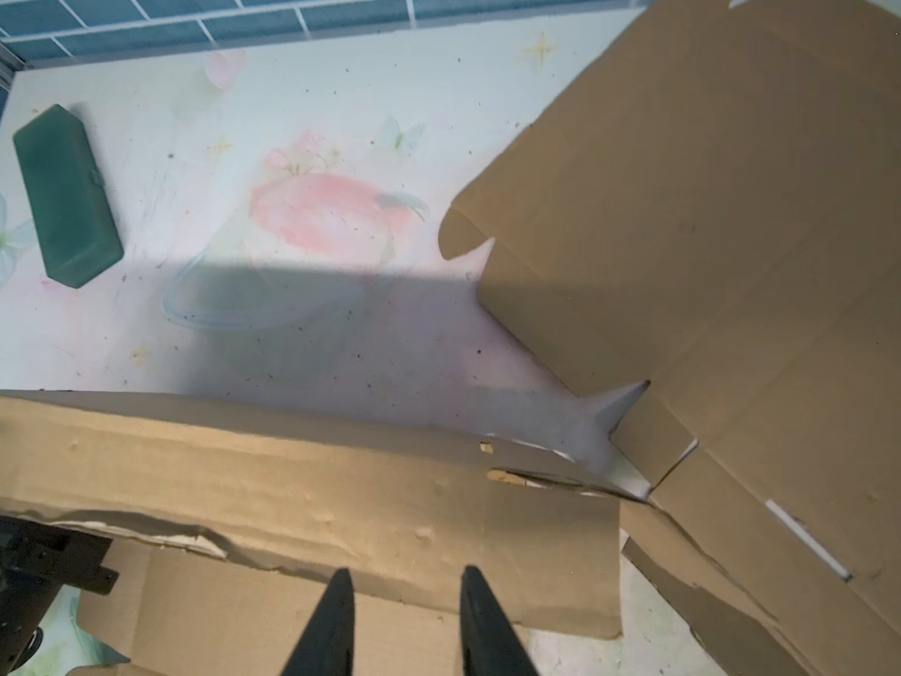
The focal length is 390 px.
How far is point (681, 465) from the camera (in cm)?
27.6
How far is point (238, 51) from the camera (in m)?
0.439
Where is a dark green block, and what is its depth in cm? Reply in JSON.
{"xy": [76, 233], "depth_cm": 39.9}
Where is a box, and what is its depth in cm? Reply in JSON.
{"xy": [243, 498], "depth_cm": 16.0}
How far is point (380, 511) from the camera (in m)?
0.151
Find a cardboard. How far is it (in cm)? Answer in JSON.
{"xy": [714, 209], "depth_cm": 30.2}
